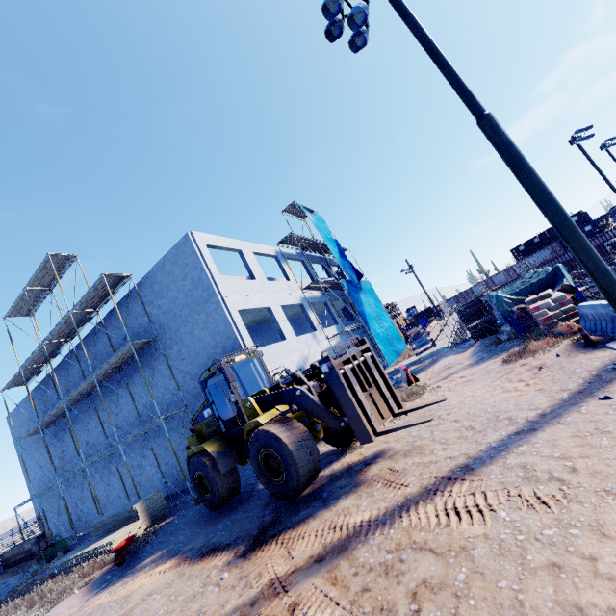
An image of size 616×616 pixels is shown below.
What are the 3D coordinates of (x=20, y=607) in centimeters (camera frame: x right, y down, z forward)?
(-969, 1011, 1038)

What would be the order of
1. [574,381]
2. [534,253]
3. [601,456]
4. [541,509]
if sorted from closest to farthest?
[541,509], [601,456], [574,381], [534,253]

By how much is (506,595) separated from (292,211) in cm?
2788

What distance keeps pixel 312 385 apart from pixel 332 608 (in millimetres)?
4923

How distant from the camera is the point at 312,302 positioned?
2317 centimetres

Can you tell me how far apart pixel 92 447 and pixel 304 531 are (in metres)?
22.1

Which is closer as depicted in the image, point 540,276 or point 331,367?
point 331,367

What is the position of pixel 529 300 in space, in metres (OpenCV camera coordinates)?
(7.27, -0.24, 10.09)

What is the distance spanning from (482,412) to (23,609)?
52.2 feet

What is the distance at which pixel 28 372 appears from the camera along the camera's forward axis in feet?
73.0

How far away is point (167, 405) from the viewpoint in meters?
17.4

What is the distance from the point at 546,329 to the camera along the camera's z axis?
9.70 m

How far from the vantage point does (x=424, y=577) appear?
11.5 feet

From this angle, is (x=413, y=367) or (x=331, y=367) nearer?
(x=331, y=367)

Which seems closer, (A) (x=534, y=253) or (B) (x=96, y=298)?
(B) (x=96, y=298)

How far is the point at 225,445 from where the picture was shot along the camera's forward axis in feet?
34.2

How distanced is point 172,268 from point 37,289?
39.2ft

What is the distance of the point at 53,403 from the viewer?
23.6 metres

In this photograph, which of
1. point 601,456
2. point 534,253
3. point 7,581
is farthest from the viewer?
point 534,253

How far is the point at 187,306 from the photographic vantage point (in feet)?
53.2

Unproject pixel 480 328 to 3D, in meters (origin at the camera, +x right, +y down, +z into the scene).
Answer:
(8.58, 1.03, 15.30)

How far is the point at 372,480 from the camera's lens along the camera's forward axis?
6508mm

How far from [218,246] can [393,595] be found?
53.8 feet
